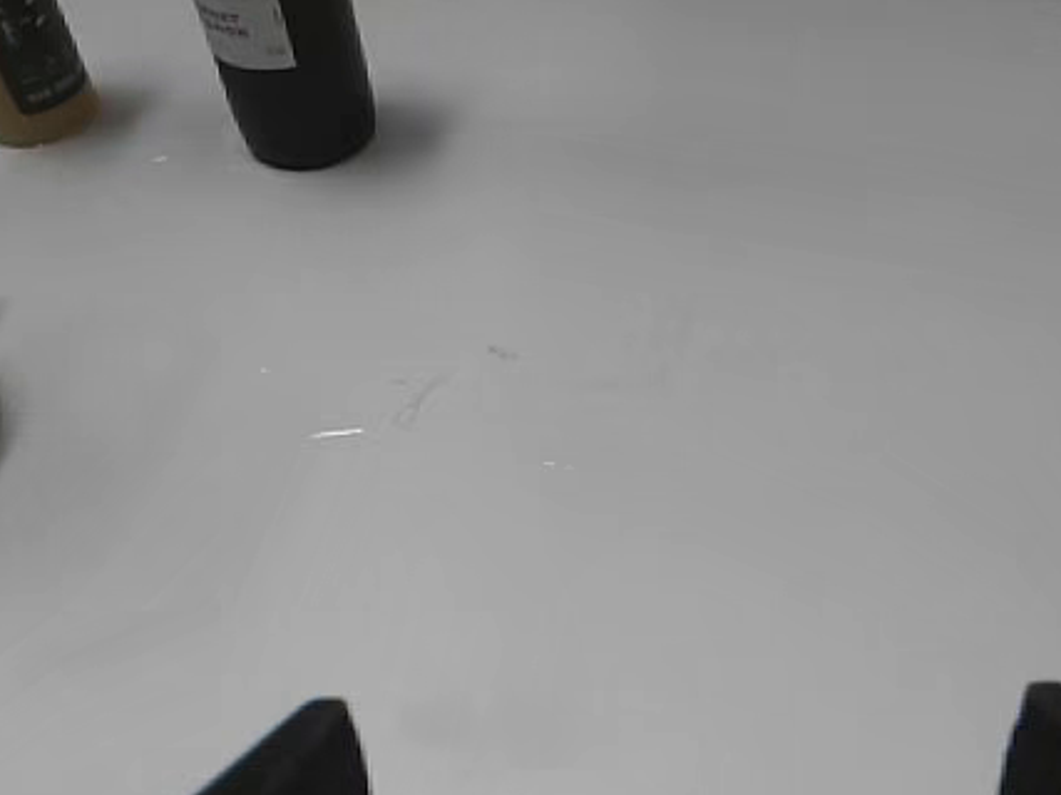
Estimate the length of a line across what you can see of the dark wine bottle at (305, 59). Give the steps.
Physical size ≈ 5.6 cm
Edges: (222, 79), (358, 47)
Size in pixels = √((358 - 222)² + (79 - 47)²) = 140 px
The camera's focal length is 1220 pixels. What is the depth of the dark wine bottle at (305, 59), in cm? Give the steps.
Distance from the camera = focal length × physical size / size in pixels = 1220 × 5.6 / 140 = 48.8 cm
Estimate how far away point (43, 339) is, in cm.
46.4
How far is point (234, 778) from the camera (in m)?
0.099
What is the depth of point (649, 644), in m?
0.374
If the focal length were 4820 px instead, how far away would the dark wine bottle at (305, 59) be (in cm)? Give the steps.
Distance from the camera = focal length × physical size / size in pixels = 4820 × 5.6 / 140 = 192.8 cm
